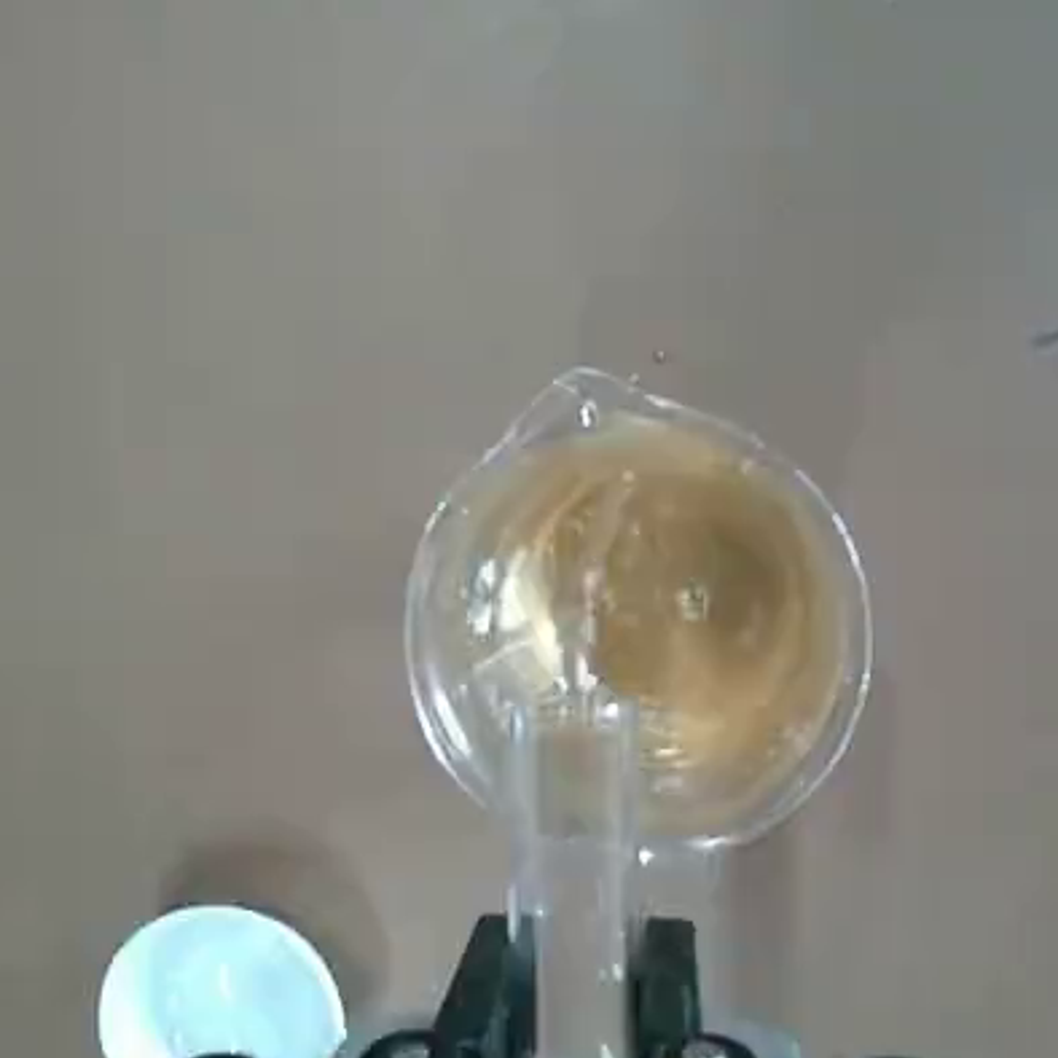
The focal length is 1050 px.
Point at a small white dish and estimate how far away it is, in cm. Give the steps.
Position in the image: (213, 981)
Endpoints: (100, 997), (339, 997)
Apparent span = 339 − 100 = 239 px
Actual span ≈ 6.5 cm
Depth = focal length × actual span ÷ apparent span = 1050 × 6.5 ÷ 239 = 28.6 cm
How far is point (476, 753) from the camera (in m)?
0.250
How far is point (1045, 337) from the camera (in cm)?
25.4
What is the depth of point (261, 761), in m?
0.283
